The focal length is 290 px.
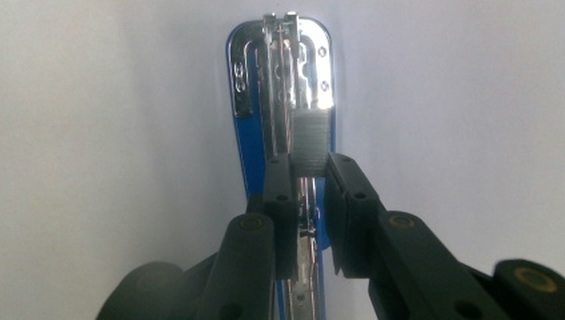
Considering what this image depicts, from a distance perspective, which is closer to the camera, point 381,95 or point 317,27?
point 317,27

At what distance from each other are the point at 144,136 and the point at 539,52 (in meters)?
0.23

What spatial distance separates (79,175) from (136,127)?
47mm

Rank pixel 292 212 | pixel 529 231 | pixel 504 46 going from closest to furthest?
pixel 292 212, pixel 504 46, pixel 529 231

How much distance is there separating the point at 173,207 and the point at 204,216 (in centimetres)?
1.9

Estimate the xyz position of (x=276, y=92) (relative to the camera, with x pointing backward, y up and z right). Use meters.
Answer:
(-0.143, 0.033, -0.003)

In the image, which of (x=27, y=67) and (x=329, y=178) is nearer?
(x=329, y=178)

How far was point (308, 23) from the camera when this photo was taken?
14.5cm

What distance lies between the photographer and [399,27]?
162mm

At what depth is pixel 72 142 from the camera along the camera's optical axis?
168mm

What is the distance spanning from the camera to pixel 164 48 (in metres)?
0.16

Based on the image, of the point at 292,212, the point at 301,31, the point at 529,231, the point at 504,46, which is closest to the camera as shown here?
the point at 292,212

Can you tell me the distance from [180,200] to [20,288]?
0.12m

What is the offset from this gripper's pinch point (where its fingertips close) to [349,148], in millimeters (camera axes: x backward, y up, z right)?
(-62, 13, 32)

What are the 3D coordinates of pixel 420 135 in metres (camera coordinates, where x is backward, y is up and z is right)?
(-0.174, 0.015, 0.083)

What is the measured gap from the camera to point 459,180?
0.18 meters

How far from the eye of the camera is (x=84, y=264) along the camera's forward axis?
18.3cm

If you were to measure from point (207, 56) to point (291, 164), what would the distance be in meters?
0.10

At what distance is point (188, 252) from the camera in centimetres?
18.4

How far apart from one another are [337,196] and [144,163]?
0.434 feet

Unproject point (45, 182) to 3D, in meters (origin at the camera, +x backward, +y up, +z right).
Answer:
(-0.172, -0.013, -0.141)

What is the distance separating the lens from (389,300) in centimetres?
6.4

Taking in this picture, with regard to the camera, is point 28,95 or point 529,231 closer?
point 28,95

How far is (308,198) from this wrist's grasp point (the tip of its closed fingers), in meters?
0.03

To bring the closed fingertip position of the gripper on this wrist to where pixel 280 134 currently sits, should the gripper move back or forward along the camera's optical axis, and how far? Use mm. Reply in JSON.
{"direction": "forward", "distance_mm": 33}

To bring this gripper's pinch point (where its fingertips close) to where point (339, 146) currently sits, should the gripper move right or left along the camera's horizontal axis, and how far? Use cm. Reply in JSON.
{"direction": "right", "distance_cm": 2.5}

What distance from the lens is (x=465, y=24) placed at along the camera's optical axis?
0.533 ft
